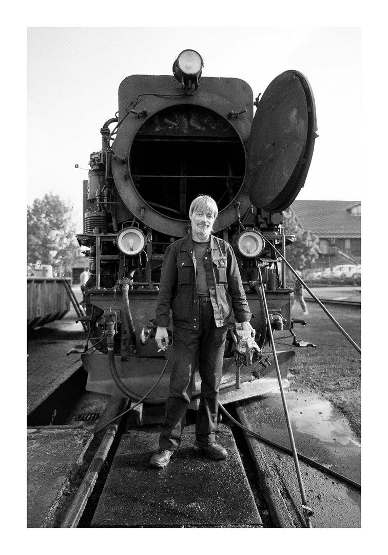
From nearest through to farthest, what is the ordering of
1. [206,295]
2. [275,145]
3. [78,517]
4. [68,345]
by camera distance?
1. [78,517]
2. [206,295]
3. [275,145]
4. [68,345]

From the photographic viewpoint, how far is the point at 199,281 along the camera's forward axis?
2.57 m

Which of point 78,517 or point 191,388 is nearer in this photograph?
point 78,517

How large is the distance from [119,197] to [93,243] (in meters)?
0.52

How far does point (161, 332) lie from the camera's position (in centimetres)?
249

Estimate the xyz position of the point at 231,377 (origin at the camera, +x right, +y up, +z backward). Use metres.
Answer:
(0.34, -0.91, -3.53)

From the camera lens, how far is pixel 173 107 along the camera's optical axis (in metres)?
3.73

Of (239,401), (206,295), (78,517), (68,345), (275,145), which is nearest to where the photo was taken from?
(78,517)

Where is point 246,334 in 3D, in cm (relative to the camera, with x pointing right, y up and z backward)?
(34, -37, -254)

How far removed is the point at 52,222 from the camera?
6.69 m

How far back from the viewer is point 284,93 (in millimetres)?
2975

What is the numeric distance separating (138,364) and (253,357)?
3.38 ft

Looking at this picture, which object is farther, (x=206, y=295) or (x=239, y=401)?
(x=239, y=401)

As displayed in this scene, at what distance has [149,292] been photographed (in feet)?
10.8

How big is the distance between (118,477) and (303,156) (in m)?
2.42

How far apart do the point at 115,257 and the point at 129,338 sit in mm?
803

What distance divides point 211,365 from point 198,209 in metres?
1.04

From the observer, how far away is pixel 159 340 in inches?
98.3

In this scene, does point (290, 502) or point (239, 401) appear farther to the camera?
point (239, 401)

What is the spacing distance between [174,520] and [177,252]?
1.56 metres

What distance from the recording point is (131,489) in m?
2.30

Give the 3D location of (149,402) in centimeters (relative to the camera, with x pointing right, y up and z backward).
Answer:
(-39, -108, -337)

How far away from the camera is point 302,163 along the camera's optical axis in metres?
2.69
